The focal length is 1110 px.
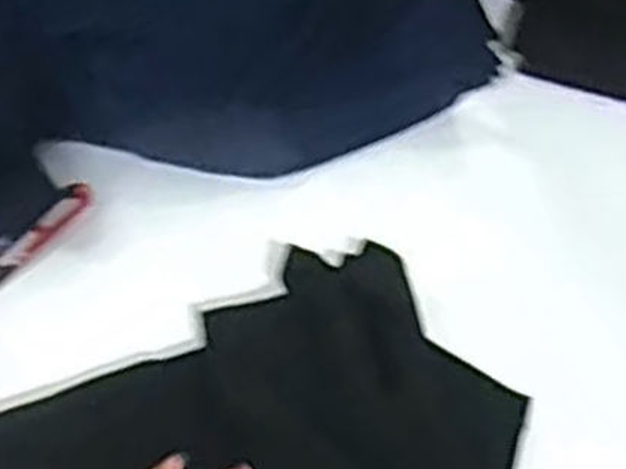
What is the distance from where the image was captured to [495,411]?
680mm

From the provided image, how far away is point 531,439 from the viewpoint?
0.67m

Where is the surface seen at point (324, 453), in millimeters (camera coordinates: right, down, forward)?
(6, 129, 656)

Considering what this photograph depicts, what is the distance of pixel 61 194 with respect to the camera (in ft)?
2.54

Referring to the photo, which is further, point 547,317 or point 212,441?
point 547,317

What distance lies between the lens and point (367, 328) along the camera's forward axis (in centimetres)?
69.0

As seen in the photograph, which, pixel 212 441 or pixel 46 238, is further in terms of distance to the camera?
pixel 46 238

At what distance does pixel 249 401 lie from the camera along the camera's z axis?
657 millimetres

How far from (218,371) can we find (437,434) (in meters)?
0.14

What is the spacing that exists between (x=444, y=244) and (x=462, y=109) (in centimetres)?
13.4

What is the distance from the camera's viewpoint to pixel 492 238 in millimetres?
756

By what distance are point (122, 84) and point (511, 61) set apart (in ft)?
0.99

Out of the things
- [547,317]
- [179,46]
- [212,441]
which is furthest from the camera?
[179,46]

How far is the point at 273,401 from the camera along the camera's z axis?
660 mm

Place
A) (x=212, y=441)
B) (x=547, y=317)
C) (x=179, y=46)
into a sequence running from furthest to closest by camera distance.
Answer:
(x=179, y=46)
(x=547, y=317)
(x=212, y=441)

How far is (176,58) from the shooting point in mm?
799

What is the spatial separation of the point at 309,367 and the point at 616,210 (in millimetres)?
257

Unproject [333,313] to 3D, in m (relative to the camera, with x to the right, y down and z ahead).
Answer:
(0.012, 0.049, 0.685)

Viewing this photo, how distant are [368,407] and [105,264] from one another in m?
0.20

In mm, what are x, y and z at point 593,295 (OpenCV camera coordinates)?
(182, 40, 735)

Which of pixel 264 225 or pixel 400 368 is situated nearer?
pixel 400 368

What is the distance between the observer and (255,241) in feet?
2.44

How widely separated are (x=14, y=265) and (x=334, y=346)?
230mm
